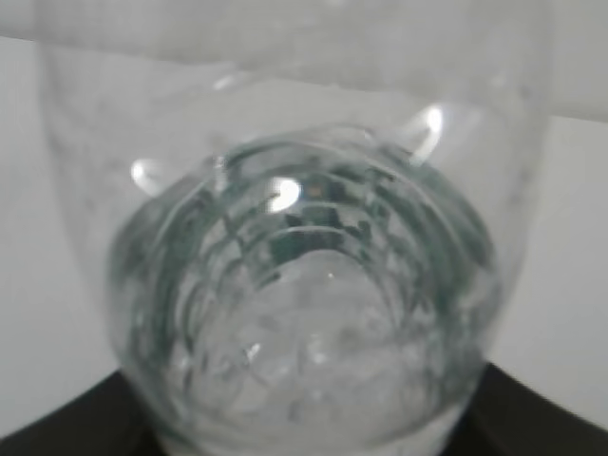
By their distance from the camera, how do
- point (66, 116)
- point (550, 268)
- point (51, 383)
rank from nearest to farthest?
point (51, 383) < point (550, 268) < point (66, 116)

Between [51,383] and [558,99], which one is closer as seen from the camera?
[51,383]

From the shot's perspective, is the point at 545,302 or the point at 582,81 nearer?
the point at 545,302

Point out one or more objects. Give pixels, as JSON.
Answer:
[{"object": "bottle", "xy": [304, 286]}]

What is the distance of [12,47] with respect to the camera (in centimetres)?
50.6

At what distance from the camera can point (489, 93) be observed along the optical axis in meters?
0.397

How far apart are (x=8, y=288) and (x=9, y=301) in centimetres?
1.1

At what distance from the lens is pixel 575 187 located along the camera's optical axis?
0.327 meters

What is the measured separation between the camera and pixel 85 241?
284mm

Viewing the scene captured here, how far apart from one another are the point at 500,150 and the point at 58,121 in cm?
35.4

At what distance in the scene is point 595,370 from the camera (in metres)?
0.216

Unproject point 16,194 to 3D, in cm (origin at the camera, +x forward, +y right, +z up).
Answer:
(31.5, -19.4, 1.1)

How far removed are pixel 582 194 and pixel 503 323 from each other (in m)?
0.140

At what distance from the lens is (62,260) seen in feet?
0.880

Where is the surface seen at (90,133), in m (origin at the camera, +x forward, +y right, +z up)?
(0.370, -0.170, 0.061)

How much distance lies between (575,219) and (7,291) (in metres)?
0.336

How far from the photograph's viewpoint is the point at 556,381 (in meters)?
0.211

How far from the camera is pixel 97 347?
0.224 metres
